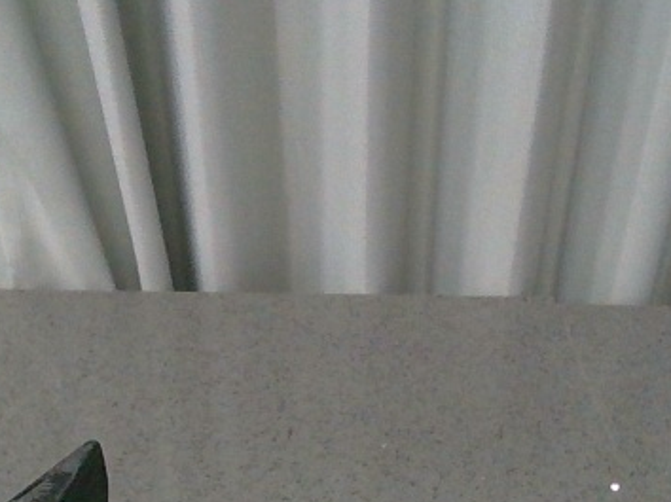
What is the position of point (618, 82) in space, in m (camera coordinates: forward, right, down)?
(0.632, 0.236, -0.140)

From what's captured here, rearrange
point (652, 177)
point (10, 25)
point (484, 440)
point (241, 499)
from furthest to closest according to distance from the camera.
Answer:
1. point (652, 177)
2. point (10, 25)
3. point (484, 440)
4. point (241, 499)

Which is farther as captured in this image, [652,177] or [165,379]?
[652,177]

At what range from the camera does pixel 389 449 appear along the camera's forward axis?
510 mm

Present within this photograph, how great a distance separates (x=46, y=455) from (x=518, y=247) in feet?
1.392

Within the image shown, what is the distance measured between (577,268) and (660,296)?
87 millimetres

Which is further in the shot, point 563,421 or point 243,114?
point 243,114

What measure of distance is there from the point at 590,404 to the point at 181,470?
0.300 m

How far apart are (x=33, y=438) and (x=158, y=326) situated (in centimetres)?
15.6

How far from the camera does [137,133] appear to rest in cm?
64.2

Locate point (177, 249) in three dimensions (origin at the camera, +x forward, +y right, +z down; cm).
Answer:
(72.7, -15.2, -0.1)

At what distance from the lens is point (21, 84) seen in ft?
1.973

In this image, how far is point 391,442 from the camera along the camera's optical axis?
51.6cm

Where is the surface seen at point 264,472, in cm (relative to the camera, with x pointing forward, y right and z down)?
(49.0, -4.7, 14.6)

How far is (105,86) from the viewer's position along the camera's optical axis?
61.0cm

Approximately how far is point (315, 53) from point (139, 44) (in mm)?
146

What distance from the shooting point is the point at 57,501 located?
82 millimetres

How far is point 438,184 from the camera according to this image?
0.694 metres

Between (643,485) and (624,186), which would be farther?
(624,186)

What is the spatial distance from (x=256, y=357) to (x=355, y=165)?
0.609ft

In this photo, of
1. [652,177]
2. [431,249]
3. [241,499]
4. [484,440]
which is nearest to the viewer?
[241,499]

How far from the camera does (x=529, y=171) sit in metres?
0.643

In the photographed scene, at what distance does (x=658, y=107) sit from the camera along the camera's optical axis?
24.02 inches
